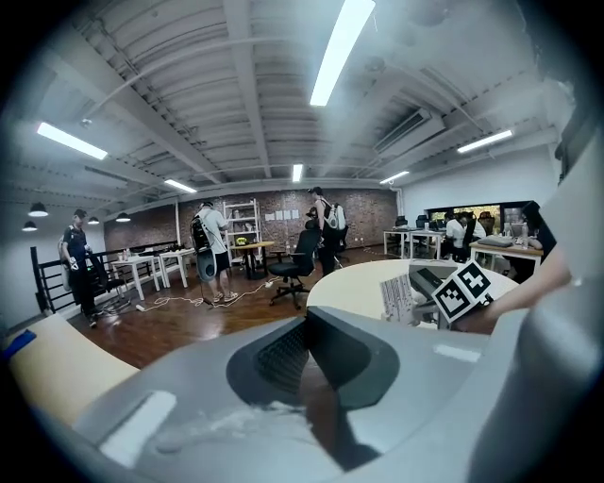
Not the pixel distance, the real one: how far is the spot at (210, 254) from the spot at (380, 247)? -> 16.9 feet
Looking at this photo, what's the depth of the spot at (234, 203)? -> 14.6 feet
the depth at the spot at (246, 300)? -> 6.4 feet
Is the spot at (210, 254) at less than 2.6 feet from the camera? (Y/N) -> N
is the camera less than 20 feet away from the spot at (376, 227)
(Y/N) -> Y
